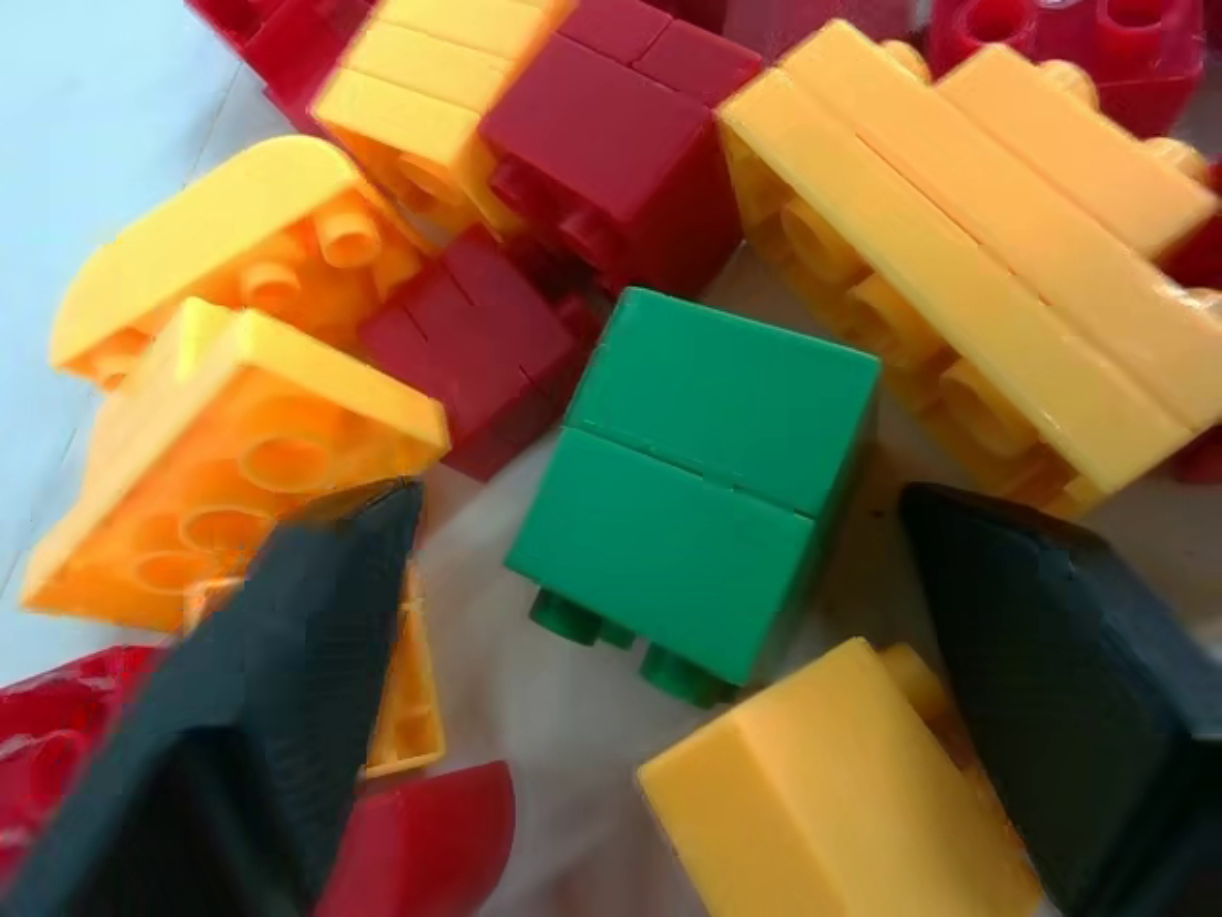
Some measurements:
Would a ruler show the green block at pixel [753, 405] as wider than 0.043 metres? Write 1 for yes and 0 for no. 0
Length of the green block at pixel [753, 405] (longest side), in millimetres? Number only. 32
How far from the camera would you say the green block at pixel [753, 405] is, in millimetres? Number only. 84
